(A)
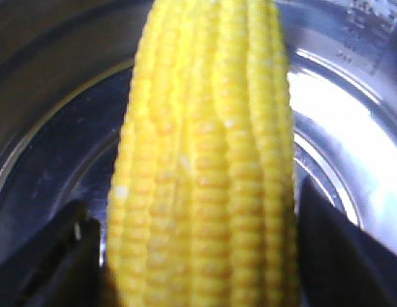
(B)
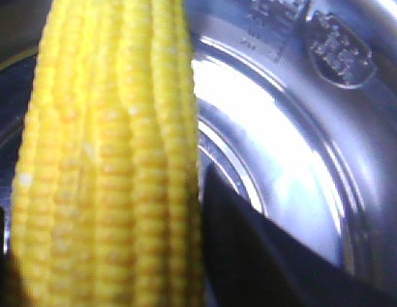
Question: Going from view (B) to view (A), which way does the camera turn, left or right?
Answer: left

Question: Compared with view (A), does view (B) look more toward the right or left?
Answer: right

